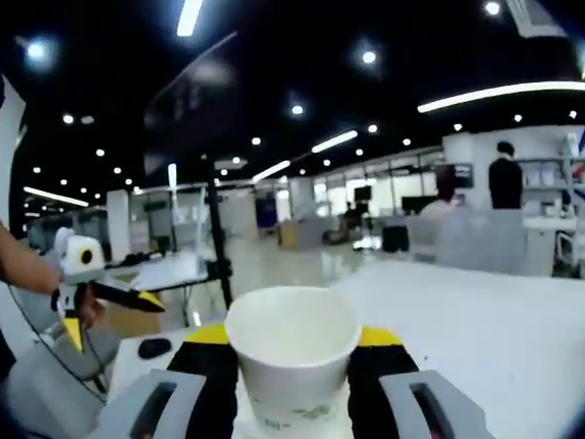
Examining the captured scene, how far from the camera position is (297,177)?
19.679ft

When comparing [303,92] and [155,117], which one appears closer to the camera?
[155,117]

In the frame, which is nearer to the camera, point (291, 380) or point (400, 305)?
point (291, 380)

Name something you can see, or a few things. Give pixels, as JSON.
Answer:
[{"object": "paper cup", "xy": [293, 365]}]

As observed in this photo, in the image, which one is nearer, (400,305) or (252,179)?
(400,305)

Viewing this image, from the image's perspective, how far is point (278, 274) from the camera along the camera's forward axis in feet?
13.109

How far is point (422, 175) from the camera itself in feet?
16.082

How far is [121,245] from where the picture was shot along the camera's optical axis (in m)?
5.160

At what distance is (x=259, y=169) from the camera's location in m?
5.926

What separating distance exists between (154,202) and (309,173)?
4.806 metres

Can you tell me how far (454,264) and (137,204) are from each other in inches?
293.59

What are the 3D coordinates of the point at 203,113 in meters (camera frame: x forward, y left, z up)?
(0.542, 0.259, 0.314)

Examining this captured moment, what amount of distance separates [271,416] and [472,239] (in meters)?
1.016

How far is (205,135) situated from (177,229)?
624.5cm

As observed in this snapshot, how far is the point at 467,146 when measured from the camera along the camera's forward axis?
3.324 meters

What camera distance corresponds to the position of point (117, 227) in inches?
201.45

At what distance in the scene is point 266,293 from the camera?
0.366ft

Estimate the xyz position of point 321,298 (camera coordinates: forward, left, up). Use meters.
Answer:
(0.108, -0.015, -0.042)
